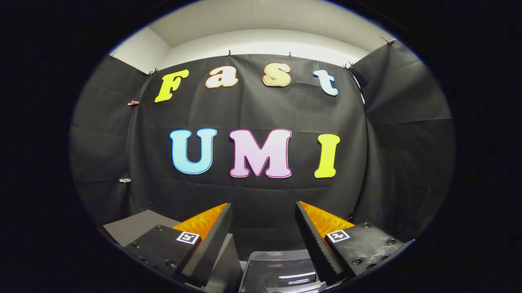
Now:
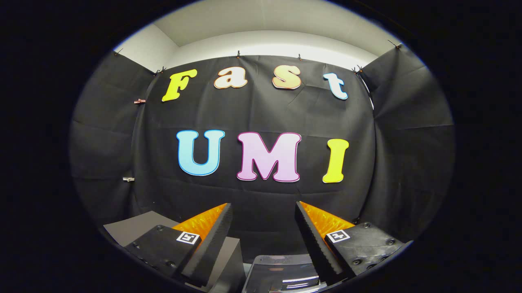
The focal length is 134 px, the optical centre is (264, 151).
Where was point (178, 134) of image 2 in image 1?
[172, 134]
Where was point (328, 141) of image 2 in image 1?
[319, 137]
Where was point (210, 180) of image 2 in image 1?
[204, 177]
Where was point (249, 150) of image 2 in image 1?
[241, 147]
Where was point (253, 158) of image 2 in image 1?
[244, 155]
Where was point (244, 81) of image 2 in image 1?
[235, 80]
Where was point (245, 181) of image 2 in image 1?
[238, 178]
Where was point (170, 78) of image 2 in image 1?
[162, 79]
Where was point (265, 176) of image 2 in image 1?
[257, 173]
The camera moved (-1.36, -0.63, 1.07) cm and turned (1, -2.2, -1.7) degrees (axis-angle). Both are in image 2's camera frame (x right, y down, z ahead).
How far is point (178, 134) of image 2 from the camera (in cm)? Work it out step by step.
Same point in image 1: (172, 134)
Lens distortion: too large to triangulate
Depth by eye ≈ 55.9 cm
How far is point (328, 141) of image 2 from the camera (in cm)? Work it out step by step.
Same point in image 1: (319, 137)
Lens distortion: too large to triangulate
Depth by eye ≈ 53.1 cm
